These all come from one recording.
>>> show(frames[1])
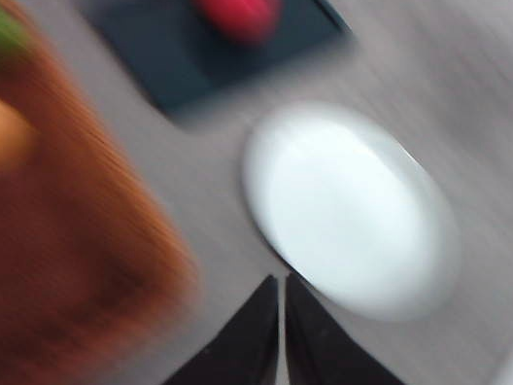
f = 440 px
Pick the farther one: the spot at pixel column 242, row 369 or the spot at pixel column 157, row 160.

The spot at pixel column 157, row 160.

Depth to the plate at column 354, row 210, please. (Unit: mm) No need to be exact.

426mm.

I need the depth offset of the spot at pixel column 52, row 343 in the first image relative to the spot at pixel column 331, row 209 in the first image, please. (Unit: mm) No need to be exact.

-107mm.

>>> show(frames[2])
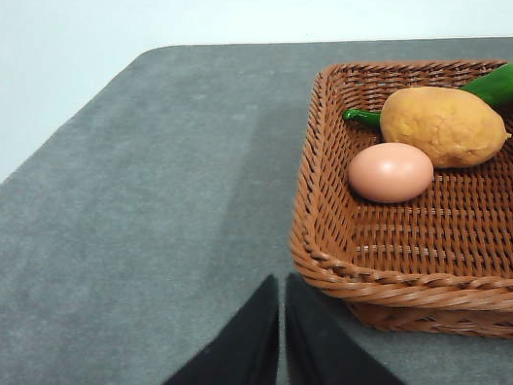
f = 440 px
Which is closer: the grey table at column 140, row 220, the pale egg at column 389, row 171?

The pale egg.

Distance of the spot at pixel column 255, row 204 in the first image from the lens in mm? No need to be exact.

410mm.

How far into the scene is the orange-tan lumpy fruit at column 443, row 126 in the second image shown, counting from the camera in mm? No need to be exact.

313mm.

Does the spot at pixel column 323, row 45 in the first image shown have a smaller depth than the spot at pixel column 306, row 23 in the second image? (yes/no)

Yes.

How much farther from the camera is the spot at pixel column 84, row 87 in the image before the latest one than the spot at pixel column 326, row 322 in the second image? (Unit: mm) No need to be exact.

338mm.

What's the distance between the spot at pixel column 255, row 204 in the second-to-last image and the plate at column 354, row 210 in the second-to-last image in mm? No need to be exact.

98mm.

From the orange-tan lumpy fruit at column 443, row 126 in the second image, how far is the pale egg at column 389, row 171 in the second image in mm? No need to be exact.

60mm.

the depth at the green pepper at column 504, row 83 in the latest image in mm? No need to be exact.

349mm.

